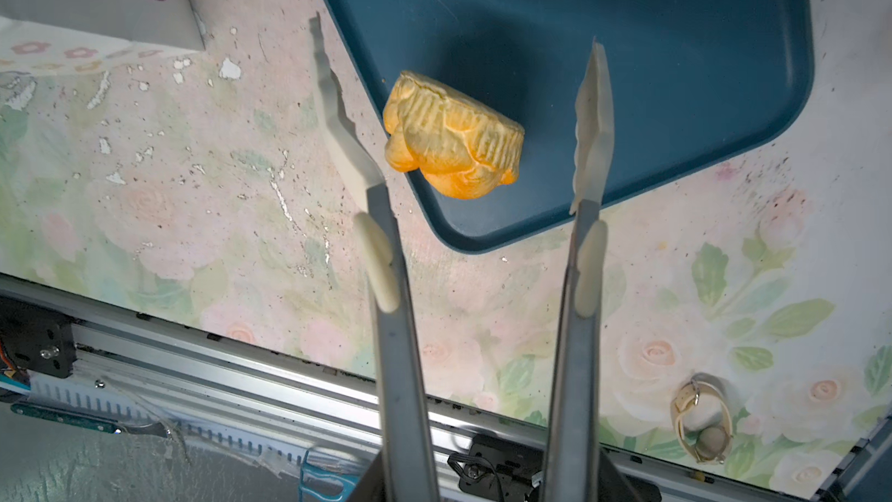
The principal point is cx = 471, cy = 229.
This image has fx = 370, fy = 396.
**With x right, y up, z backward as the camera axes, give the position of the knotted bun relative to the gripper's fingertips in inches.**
[-0.7, 4.1, -3.9]

